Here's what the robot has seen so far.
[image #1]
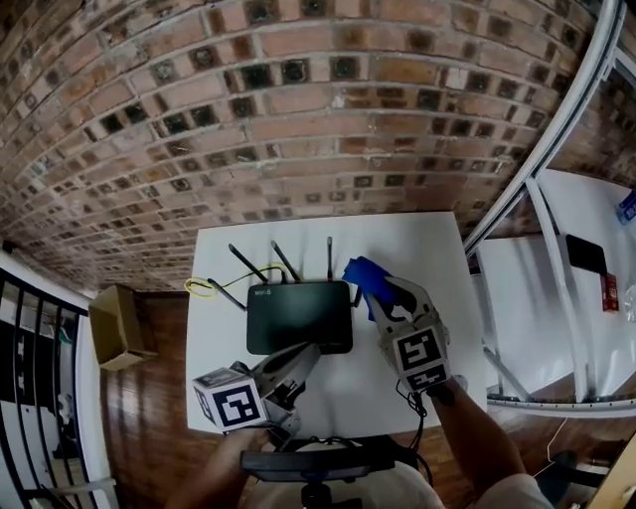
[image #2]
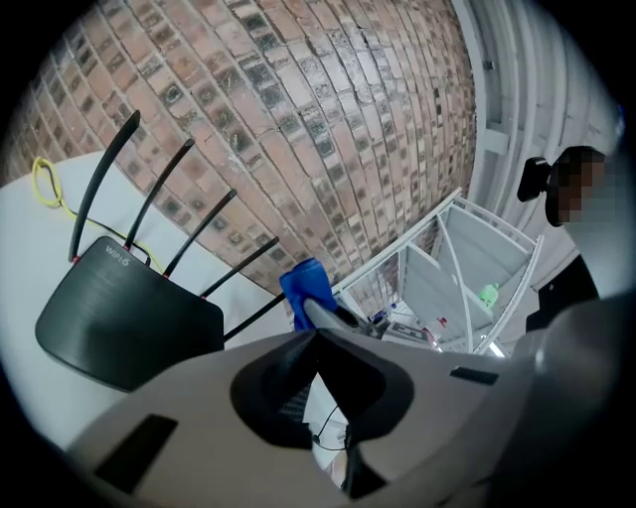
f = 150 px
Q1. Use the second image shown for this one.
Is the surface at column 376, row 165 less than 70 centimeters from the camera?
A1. yes

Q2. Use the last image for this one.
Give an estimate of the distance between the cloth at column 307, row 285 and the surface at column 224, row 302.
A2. I get 27.6 centimeters.

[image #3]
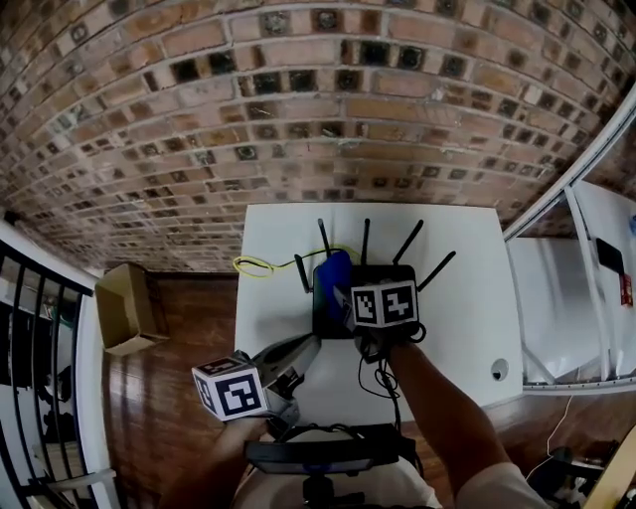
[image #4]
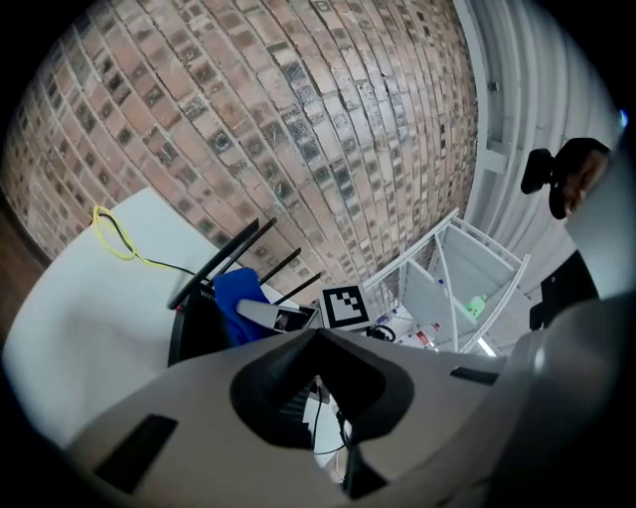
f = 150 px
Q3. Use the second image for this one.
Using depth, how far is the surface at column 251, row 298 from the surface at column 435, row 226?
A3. I get 128.4 centimeters.

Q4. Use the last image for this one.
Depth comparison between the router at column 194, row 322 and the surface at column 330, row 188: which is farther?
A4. The surface at column 330, row 188, it's more distant.

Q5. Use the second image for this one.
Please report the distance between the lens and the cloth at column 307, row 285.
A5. The camera is 23.2 centimeters from the cloth at column 307, row 285.

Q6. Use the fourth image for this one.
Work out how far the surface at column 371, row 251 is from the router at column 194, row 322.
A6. They're about 78.3 centimeters apart.

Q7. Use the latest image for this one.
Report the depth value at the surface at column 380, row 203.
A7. 60.5 centimeters from the camera.

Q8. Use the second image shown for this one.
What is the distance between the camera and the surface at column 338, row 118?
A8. It's 34.1 centimeters away.

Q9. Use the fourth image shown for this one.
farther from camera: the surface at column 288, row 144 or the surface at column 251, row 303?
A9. That would be the surface at column 288, row 144.

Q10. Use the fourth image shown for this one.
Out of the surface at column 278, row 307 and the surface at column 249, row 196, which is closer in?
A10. The surface at column 278, row 307 is closer.

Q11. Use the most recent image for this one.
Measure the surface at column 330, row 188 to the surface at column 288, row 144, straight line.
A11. They're about 19.4 centimeters apart.

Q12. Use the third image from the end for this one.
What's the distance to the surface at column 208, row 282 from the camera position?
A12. About 34.2 centimeters.

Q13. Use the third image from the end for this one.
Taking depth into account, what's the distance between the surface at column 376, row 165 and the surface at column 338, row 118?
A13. 22.0 centimeters

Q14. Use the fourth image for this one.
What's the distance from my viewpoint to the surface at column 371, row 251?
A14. 78.3 centimeters, roughly.

